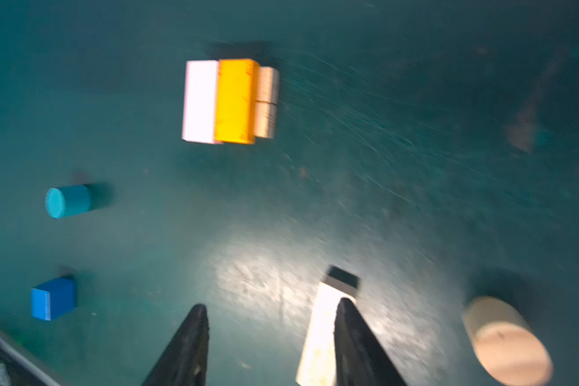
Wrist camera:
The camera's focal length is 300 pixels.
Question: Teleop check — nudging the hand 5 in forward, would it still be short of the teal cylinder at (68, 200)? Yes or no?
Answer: Yes.

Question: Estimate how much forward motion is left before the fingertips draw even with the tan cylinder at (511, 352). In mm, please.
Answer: Approx. 27 mm.

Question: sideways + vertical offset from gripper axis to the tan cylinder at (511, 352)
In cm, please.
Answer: Right: 12.6 cm; down: 6.7 cm.

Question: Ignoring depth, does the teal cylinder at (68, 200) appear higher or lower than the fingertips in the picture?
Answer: Higher.

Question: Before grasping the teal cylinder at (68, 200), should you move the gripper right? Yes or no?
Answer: No.

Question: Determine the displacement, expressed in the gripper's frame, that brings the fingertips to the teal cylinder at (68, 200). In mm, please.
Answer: Left: 202 mm; down: 97 mm; forward: 194 mm.

